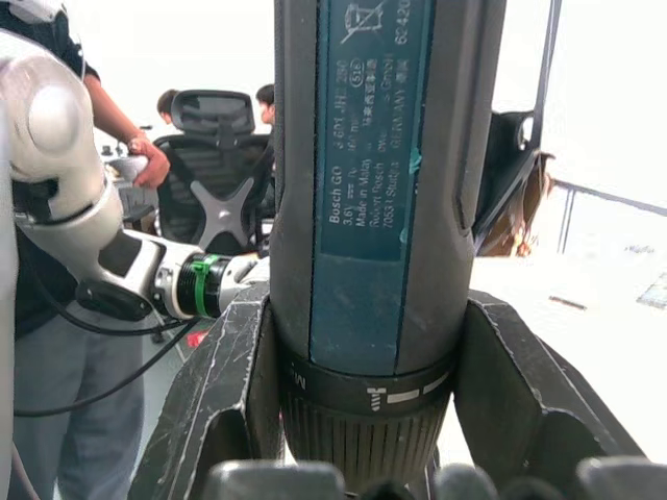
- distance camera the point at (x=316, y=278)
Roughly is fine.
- 7 centimeters
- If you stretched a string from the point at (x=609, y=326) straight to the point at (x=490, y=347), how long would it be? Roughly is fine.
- 55 centimeters
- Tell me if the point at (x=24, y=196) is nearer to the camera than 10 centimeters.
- No
